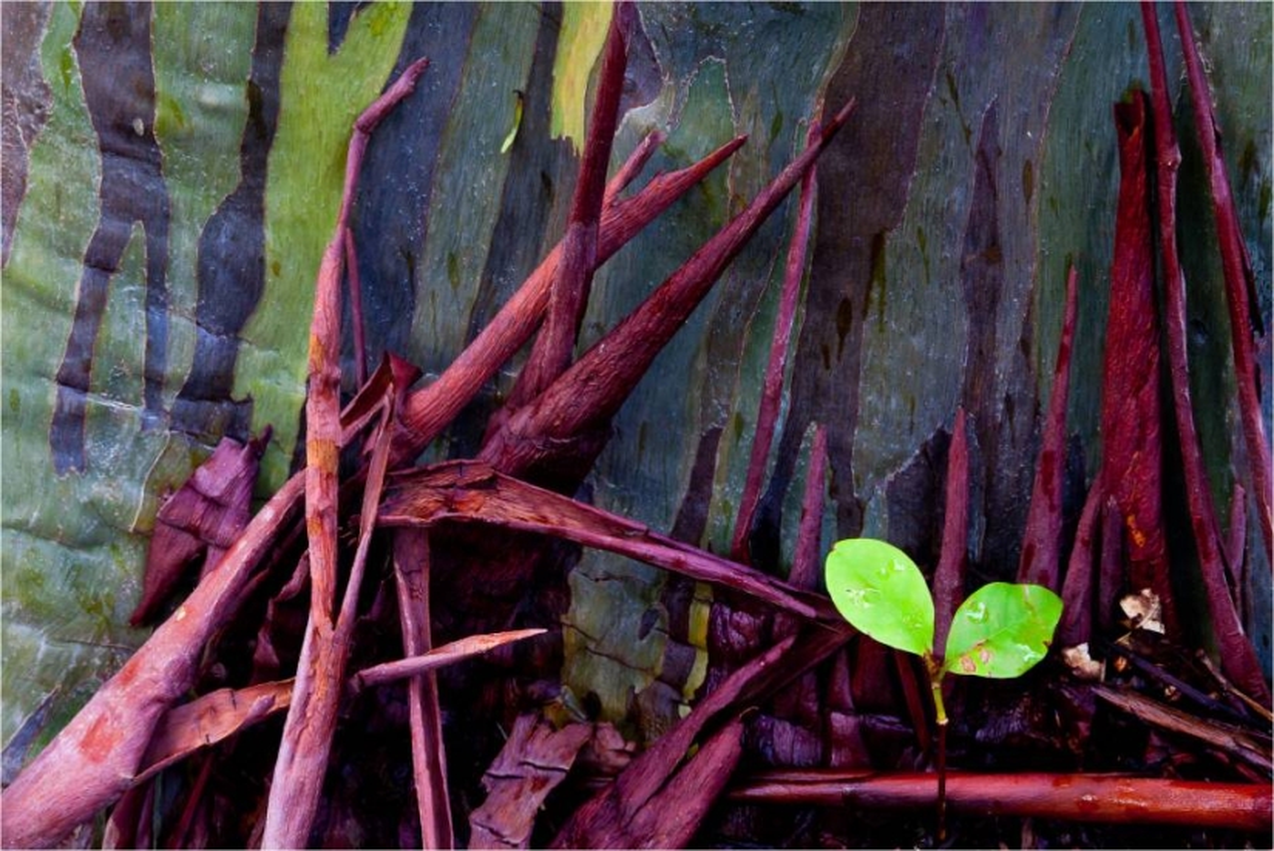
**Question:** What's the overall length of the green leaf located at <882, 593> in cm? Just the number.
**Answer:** 5.3

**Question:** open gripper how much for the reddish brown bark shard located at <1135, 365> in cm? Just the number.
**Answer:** 2.2

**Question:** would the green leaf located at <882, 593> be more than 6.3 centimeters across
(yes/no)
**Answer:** no

